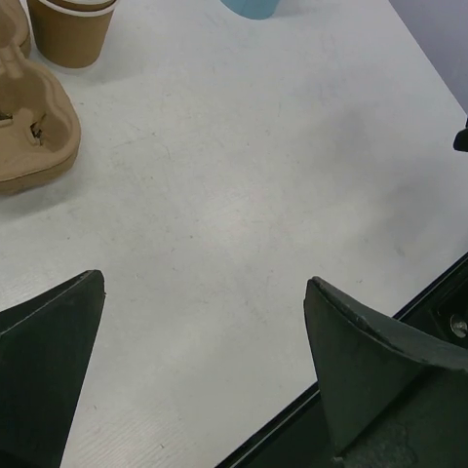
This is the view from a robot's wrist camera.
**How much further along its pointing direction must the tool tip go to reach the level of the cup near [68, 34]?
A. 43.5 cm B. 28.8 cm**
B

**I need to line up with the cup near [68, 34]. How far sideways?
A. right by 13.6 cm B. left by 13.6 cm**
B

